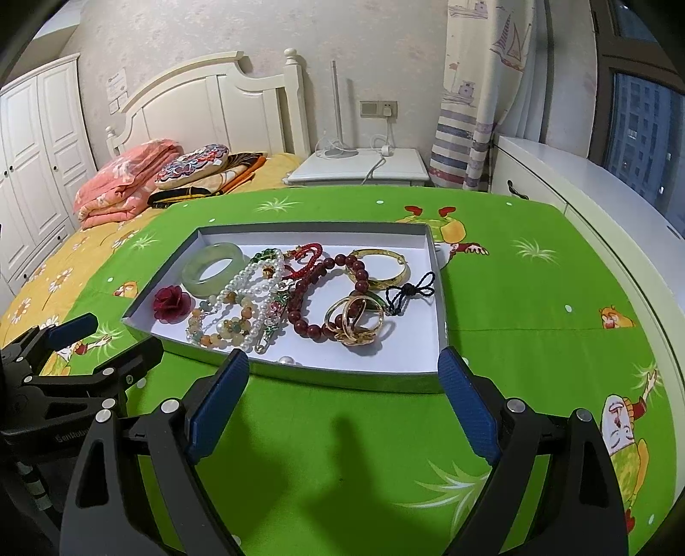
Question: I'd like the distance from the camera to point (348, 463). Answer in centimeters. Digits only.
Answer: 13.5

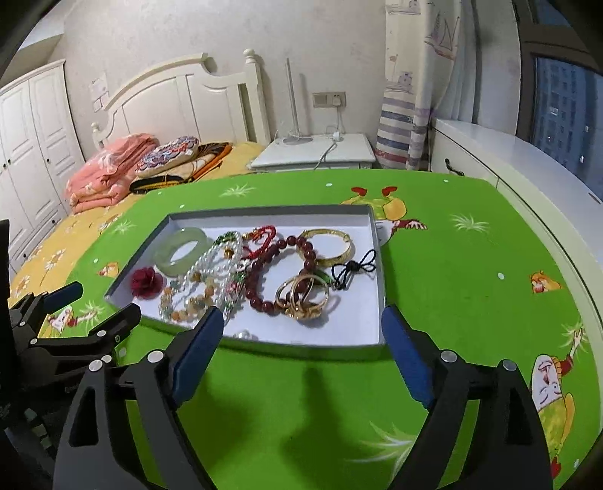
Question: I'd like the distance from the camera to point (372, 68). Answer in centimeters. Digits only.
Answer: 88.5

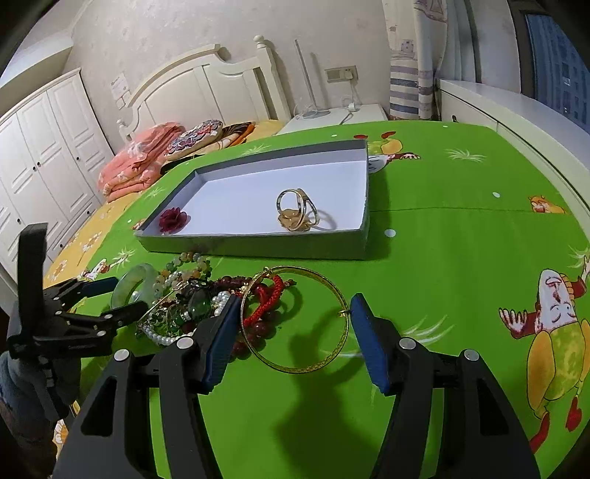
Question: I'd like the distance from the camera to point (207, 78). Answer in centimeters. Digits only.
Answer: 107.3

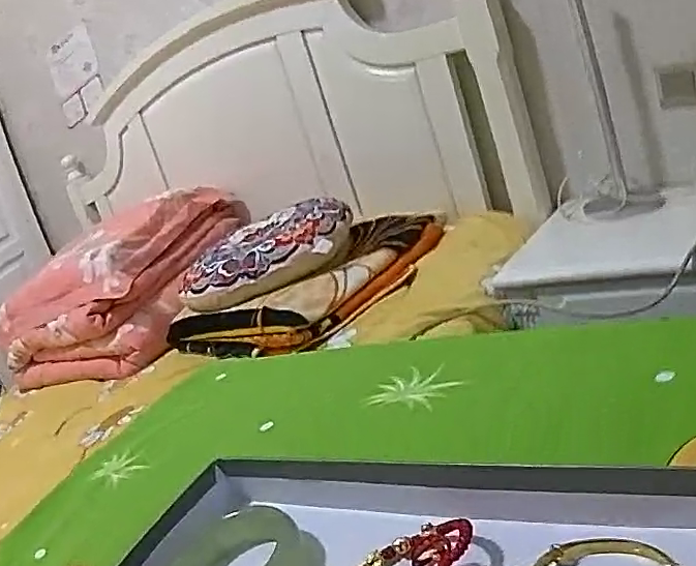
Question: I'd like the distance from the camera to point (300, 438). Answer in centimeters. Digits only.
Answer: 41.4

